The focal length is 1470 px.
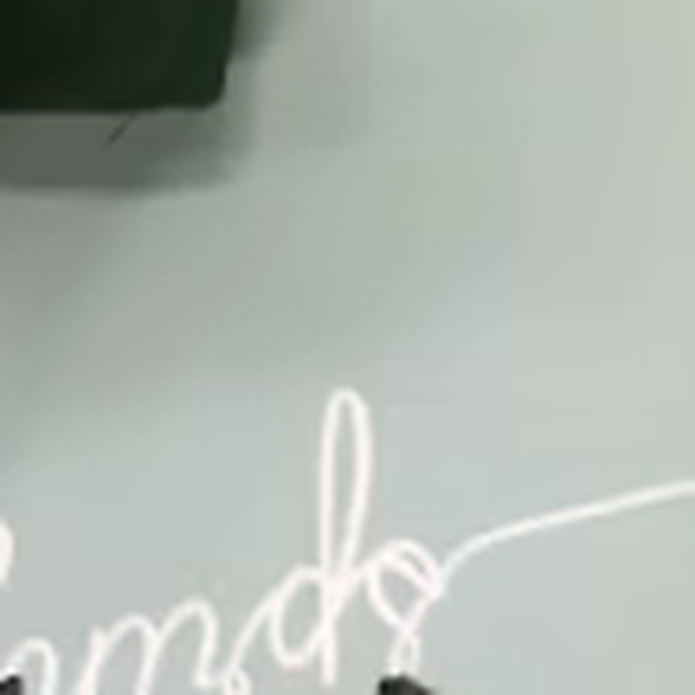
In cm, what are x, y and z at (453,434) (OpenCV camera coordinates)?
(1.7, 1.4, 23.5)

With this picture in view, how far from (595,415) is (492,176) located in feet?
0.130

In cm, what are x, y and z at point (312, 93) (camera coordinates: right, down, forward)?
(-0.6, -3.9, 23.2)

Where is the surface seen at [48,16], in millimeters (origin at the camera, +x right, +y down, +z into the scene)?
(-49, -54, 240)

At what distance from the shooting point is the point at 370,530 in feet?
0.795

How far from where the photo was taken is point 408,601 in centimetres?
24.3

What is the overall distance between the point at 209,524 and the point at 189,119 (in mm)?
67

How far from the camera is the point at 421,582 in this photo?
24.2 cm

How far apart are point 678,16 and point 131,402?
104mm

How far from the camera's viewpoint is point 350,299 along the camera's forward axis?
0.236 meters

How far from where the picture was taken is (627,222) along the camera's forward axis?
22.6 cm

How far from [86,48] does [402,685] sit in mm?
115

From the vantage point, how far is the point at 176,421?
0.246m

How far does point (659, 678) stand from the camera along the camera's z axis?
23.5cm

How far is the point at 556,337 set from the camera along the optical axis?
23.0 centimetres

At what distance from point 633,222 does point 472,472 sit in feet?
0.149

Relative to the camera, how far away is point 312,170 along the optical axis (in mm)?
234
